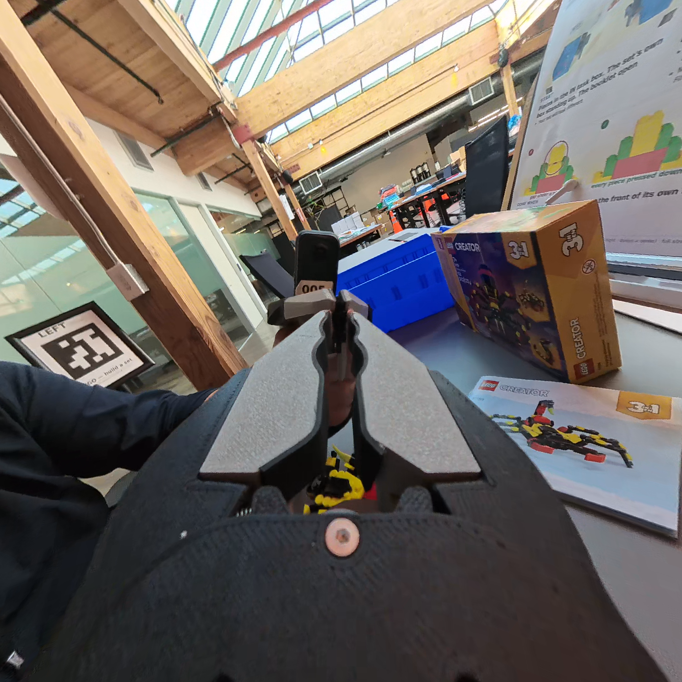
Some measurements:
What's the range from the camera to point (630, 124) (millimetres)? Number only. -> 225
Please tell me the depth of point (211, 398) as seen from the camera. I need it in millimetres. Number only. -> 84
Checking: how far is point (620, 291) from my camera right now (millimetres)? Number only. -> 213
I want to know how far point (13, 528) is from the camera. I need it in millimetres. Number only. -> 295
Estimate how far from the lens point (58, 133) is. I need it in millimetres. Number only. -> 870
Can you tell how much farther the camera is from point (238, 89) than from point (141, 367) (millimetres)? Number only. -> 3819
